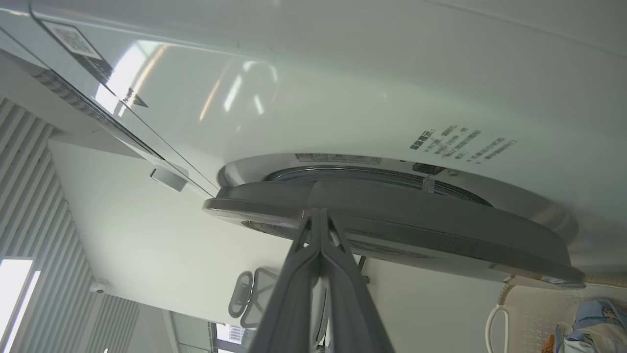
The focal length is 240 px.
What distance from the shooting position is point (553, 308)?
44.1 centimetres

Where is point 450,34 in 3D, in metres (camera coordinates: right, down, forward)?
(0.074, -0.075, 0.126)

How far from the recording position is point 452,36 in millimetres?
126

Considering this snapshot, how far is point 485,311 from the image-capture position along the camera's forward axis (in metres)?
0.667

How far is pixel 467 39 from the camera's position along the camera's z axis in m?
0.127

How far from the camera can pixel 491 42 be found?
0.129 metres

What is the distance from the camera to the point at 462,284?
2.547 ft

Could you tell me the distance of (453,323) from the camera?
76.3 cm

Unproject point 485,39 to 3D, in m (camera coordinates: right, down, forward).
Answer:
(0.095, -0.075, 0.129)

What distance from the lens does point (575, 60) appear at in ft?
0.427

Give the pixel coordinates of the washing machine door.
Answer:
(392, 221)
